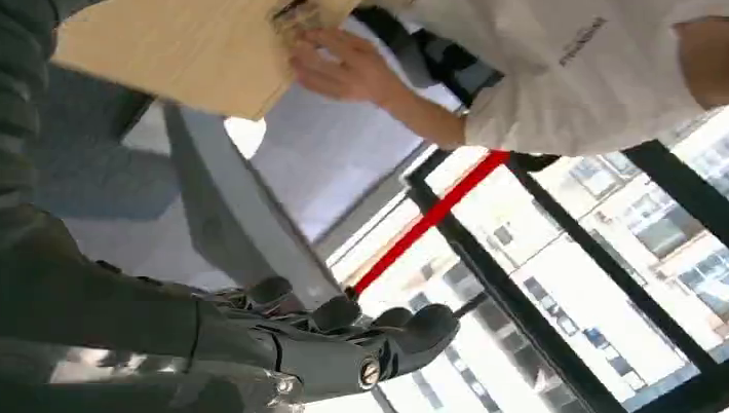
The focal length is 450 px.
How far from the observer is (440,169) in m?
3.752

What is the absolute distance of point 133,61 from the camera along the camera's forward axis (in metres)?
0.453

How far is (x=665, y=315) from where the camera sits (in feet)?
9.585

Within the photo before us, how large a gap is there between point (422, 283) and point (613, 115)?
2962 mm

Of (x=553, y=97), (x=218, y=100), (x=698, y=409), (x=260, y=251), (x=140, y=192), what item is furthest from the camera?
(x=698, y=409)

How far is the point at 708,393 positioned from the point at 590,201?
4.322 ft

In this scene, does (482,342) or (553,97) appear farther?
(482,342)

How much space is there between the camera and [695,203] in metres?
2.832

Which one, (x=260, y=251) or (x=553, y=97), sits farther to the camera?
(x=260, y=251)

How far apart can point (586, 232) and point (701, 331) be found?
86.3cm

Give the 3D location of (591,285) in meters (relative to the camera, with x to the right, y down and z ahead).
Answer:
(1.572, 0.546, 3.165)

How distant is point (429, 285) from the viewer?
3683mm

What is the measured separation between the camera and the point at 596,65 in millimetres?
836

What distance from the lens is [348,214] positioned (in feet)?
11.915

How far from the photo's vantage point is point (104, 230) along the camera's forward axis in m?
1.812

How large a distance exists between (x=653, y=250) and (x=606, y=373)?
2.883 ft

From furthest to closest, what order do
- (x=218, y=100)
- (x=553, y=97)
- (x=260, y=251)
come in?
(x=260, y=251), (x=553, y=97), (x=218, y=100)

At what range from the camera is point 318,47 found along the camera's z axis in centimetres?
62.3

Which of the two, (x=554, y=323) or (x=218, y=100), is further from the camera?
(x=554, y=323)

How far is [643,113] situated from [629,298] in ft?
8.639

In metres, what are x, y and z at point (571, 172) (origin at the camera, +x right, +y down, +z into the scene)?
(1.497, -0.251, 3.309)

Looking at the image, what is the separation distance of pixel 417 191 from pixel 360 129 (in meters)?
1.203

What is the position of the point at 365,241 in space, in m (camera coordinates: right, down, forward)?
(-0.004, 0.309, 3.894)
